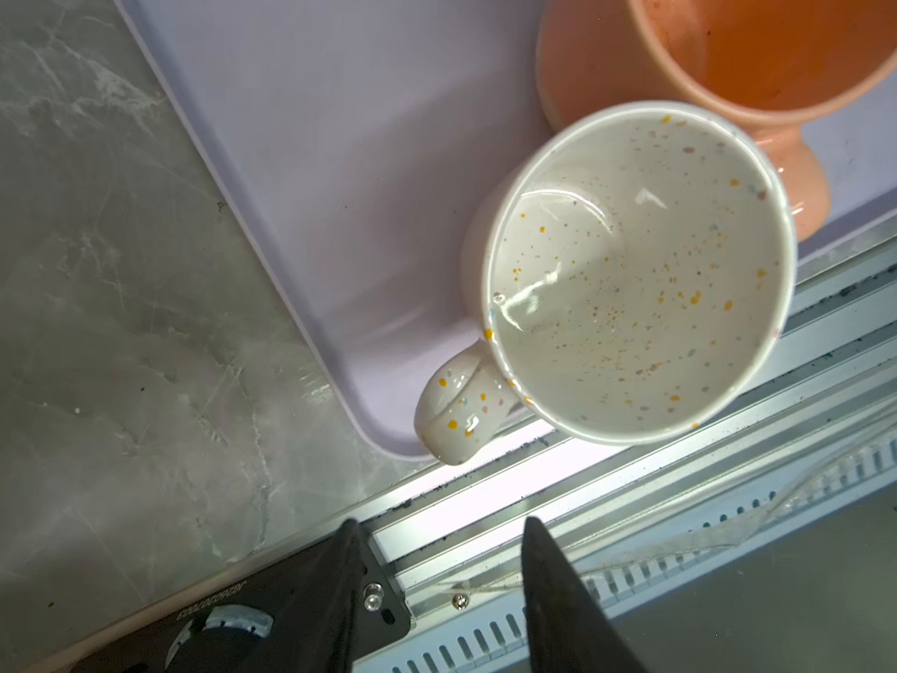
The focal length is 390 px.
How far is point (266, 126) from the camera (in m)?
0.18
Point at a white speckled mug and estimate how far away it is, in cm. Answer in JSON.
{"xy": [627, 261], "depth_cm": 18.9}
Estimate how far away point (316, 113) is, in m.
0.18
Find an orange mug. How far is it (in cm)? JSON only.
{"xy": [767, 50], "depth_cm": 14.6}
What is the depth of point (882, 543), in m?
0.24
